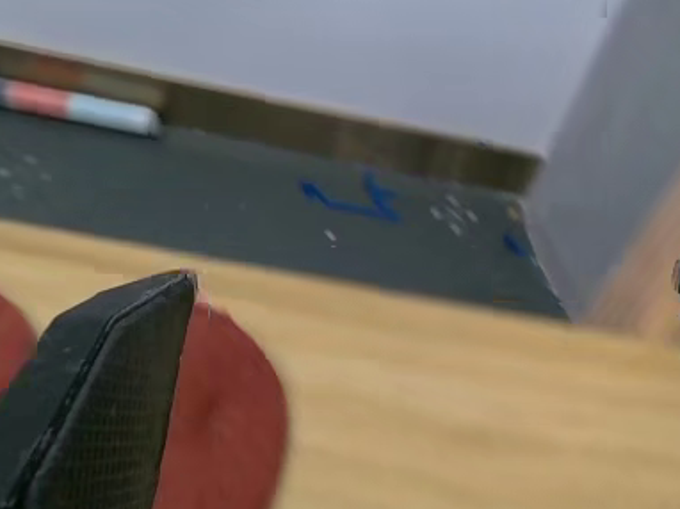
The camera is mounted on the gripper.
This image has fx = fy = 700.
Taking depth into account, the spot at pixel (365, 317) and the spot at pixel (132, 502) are 18.3 centimeters apart.
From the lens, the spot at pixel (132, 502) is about 8.1 centimeters away.
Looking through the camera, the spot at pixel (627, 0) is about 90.6 centimeters away.
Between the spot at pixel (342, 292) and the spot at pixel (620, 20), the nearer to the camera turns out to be the spot at pixel (342, 292).
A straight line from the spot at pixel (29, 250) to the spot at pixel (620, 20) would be 88.7 centimeters long.
